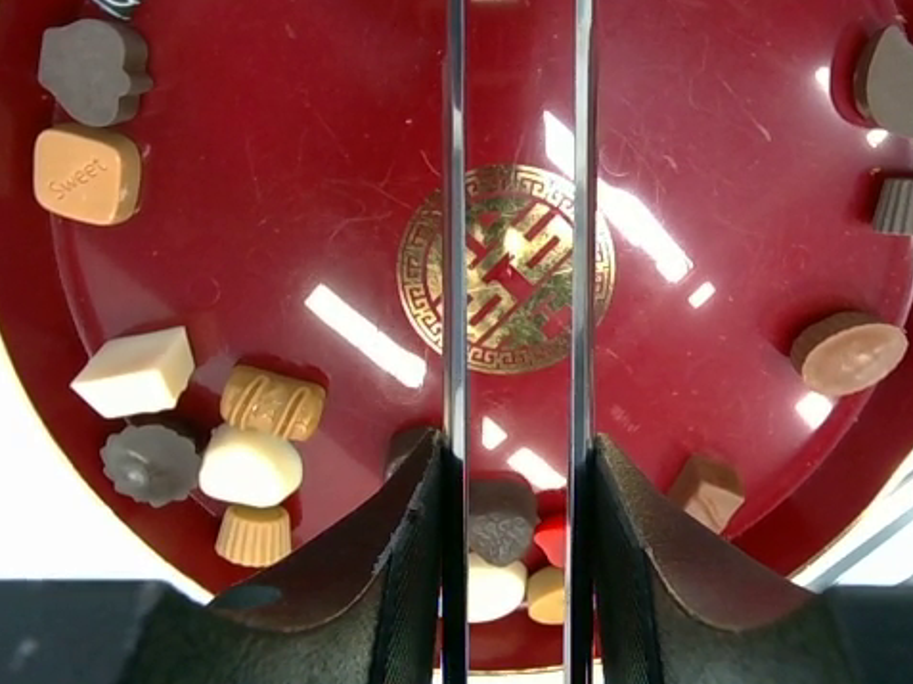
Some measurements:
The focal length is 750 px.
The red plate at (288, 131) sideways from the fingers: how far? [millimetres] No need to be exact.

68 left

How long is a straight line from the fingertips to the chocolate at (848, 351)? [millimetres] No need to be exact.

144

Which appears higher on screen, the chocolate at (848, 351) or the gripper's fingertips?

the chocolate at (848, 351)

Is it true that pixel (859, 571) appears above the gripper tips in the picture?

no

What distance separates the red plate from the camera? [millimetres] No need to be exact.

221

